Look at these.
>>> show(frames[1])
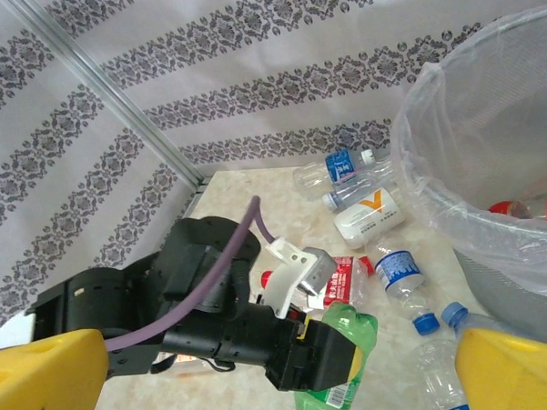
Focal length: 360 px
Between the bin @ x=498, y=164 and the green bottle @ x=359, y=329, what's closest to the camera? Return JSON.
{"answer": "green bottle"}
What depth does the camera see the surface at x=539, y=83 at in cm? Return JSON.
{"answer_cm": 38.1}
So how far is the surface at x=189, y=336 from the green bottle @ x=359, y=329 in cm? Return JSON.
{"answer_cm": 18.6}
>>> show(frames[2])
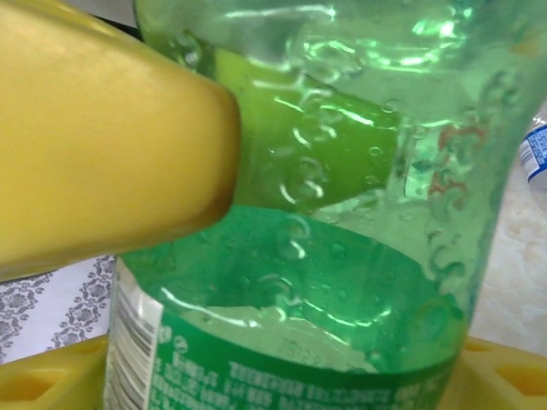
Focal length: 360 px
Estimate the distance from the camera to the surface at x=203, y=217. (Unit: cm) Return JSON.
{"answer_cm": 4.1}
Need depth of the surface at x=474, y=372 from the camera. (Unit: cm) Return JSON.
{"answer_cm": 6.6}
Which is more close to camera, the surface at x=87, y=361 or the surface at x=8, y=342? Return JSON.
{"answer": "surface at x=87, y=361"}
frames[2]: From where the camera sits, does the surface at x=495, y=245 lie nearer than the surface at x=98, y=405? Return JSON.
{"answer": false}
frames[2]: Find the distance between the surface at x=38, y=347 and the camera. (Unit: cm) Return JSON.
{"answer_cm": 73.5}
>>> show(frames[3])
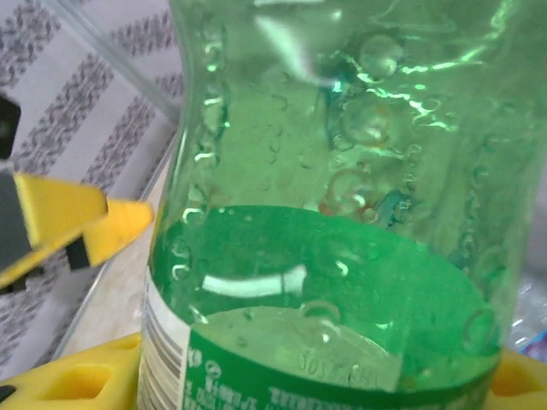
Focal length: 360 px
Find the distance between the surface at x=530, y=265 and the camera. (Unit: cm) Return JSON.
{"answer_cm": 35.2}
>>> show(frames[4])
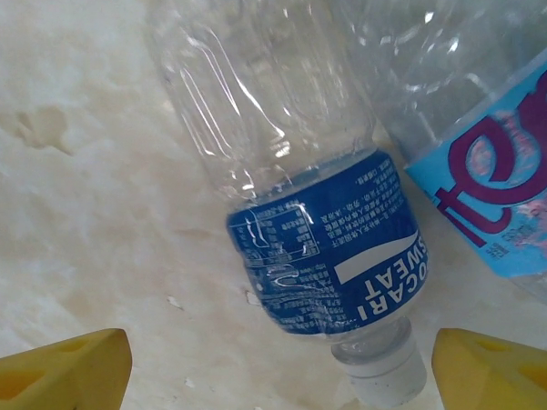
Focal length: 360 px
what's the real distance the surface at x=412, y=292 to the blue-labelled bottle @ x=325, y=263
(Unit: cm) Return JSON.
{"answer_cm": 3.2}
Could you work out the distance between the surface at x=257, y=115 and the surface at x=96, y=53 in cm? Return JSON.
{"answer_cm": 9.7}
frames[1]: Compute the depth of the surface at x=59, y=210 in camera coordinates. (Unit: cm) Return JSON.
{"answer_cm": 78.5}
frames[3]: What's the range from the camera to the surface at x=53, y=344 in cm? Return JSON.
{"answer_cm": 77.9}
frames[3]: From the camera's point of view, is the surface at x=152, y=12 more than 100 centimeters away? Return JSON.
{"answer": false}
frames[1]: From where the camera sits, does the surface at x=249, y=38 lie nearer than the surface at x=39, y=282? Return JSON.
{"answer": true}
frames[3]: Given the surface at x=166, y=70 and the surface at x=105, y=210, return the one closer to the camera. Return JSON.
{"answer": "surface at x=105, y=210"}
